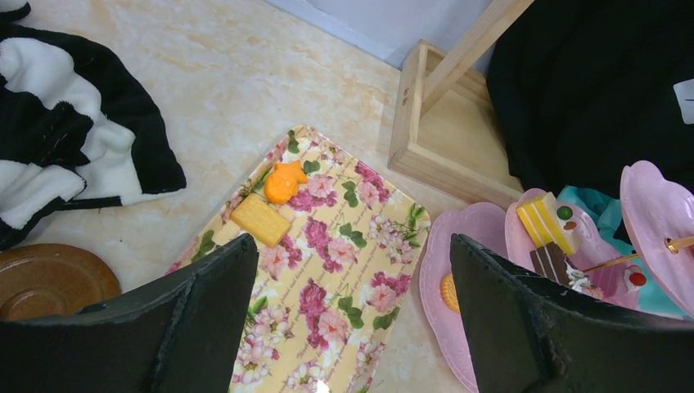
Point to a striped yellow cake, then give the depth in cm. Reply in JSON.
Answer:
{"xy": [543, 223], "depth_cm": 36.6}

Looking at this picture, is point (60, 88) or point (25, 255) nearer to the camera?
point (25, 255)

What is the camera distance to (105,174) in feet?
1.037

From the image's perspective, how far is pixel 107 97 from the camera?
0.350m

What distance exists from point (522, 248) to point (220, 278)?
0.342 m

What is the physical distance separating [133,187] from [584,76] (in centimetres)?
56.6

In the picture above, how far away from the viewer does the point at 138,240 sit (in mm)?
322

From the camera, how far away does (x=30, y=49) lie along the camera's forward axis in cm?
29.1

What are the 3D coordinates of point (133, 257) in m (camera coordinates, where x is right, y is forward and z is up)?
(-0.196, 0.314, -0.054)

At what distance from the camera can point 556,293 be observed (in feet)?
0.279

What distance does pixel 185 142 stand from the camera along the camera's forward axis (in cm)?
38.3

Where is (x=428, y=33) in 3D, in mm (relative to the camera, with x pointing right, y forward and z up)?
(124, 578, 267)

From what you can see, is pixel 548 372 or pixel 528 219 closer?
pixel 548 372

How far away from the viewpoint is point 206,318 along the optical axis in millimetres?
99

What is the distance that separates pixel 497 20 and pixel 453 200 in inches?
9.31

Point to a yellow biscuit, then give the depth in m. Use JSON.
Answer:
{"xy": [261, 219], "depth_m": 0.366}

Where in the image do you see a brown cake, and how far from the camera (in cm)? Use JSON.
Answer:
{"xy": [552, 262], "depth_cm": 34.8}

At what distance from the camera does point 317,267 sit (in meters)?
0.376

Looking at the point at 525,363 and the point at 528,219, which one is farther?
the point at 528,219

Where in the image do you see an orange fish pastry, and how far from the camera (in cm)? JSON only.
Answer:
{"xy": [283, 182], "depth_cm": 38.6}

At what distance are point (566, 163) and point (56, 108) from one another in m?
0.624
